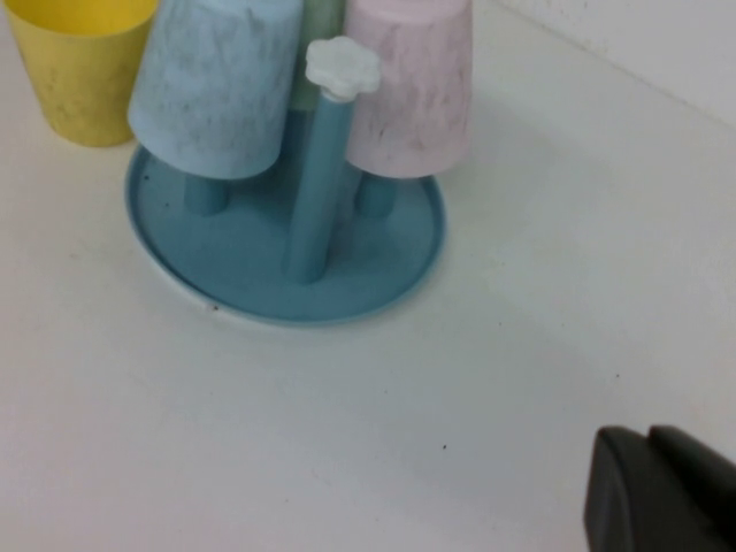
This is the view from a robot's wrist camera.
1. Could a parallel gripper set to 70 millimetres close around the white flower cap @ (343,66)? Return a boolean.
True
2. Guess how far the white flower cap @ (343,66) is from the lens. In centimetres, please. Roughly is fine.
28 centimetres.
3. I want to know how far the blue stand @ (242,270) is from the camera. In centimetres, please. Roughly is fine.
38 centimetres.
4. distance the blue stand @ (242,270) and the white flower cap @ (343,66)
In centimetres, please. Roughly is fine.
14 centimetres.
